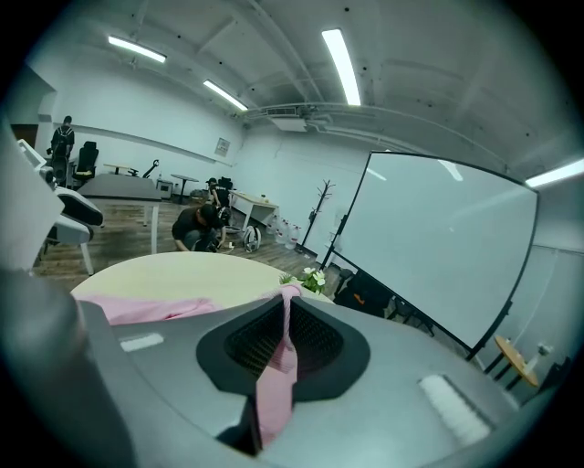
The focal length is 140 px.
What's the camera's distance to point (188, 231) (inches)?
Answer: It's 50.7 in away.
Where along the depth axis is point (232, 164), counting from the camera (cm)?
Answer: About 457.6 cm from the camera.
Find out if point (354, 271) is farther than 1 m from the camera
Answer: Yes
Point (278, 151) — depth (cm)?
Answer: Around 366.1 cm.
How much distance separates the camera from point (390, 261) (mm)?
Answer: Looks like 745 mm.
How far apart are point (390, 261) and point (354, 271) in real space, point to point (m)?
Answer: Roughly 2.166 m.
